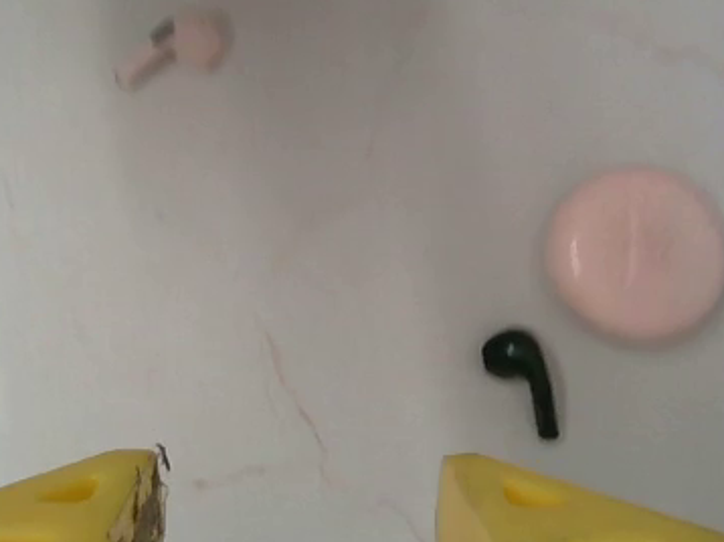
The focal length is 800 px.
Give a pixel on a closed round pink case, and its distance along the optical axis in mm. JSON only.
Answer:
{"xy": [638, 253], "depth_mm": 221}

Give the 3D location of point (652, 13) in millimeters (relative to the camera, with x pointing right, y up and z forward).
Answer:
(90, 81, 250)

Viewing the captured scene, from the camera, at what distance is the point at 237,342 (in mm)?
227

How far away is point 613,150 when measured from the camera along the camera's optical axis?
0.24 m

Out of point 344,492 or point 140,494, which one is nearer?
point 140,494

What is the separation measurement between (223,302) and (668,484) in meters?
0.14

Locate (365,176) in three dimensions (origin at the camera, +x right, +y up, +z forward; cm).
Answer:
(0.1, 2.8, 23.5)

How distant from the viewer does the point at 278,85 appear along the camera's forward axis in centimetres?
23.5

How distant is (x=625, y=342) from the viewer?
23.9 cm

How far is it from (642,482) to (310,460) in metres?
0.09

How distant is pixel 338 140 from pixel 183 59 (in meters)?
0.05

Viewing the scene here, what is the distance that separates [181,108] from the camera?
0.23m

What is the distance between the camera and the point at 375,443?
228 mm

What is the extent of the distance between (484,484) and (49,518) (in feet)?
0.14

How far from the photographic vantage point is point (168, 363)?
0.22 meters

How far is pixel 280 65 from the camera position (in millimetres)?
236
